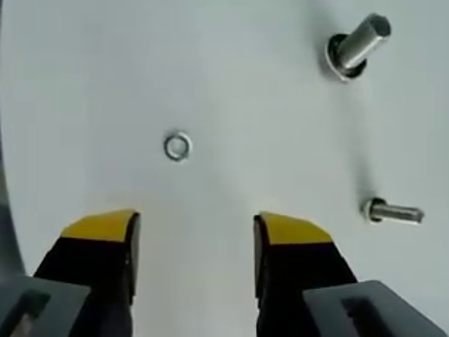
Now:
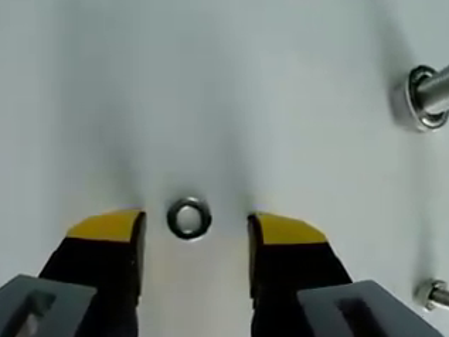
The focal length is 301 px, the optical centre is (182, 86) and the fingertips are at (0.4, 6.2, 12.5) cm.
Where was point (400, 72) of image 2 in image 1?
[323, 38]
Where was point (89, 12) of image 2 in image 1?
[97, 22]
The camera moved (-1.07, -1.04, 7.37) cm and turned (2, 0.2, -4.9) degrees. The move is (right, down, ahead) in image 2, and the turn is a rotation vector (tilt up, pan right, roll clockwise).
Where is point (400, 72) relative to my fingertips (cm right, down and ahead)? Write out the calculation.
Match in image 1: (323, 38)
Lens distortion: too large to triangulate
Estimated depth ≈ 14.0 cm
Right of the camera ≈ 12.5 cm
Down from the camera ≈ -0.8 cm
From the fingertips = (right, down, depth) − fingertips = (12.5, -0.8, 14.0) − (0.4, 6.2, 12.5) = (12.1, -7.0, 1.5) cm
Between the fingers? no
